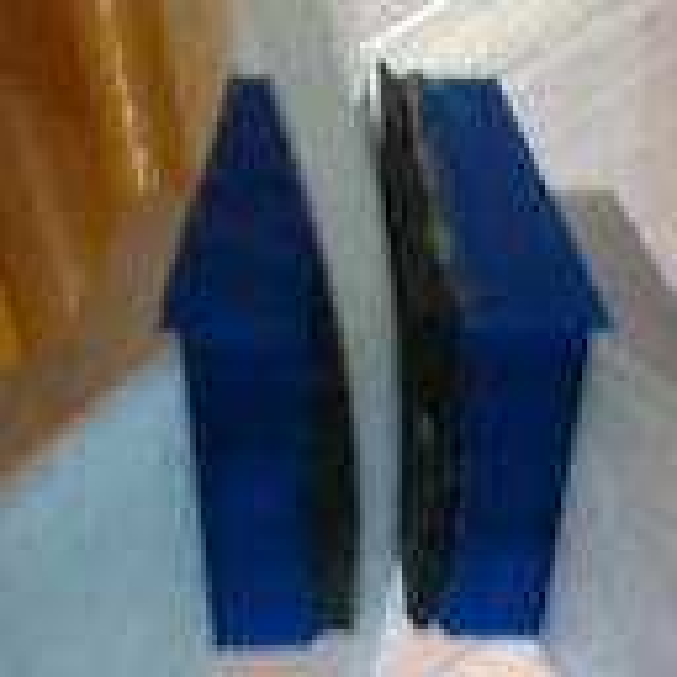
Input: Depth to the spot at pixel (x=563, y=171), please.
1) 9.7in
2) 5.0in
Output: 1
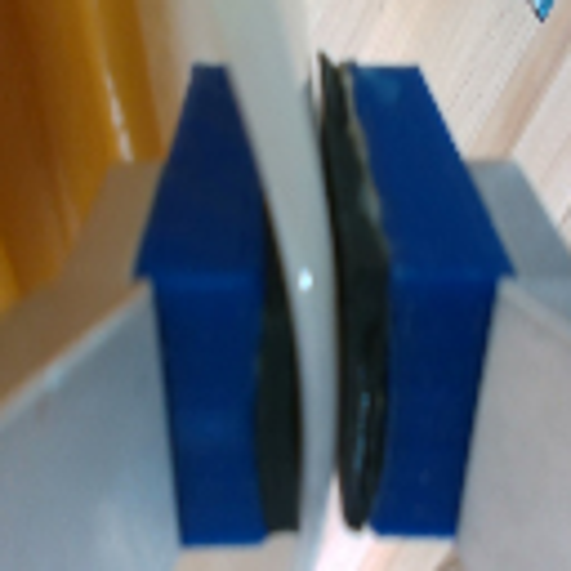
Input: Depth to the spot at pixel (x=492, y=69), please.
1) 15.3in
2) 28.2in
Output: 1
